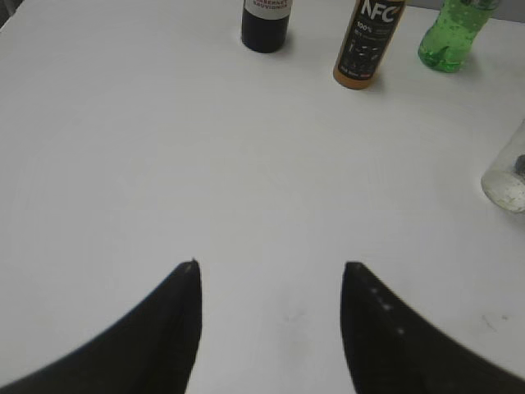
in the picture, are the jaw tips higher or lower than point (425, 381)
Higher
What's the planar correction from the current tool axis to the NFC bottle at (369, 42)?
114 millimetres to the right / 64 millimetres up
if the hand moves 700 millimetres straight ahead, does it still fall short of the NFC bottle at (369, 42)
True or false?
False
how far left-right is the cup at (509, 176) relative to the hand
241 millimetres to the right
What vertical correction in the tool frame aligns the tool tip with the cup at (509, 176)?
61 millimetres down
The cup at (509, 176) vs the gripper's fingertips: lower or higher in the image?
Higher
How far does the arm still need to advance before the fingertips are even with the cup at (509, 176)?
285 millimetres
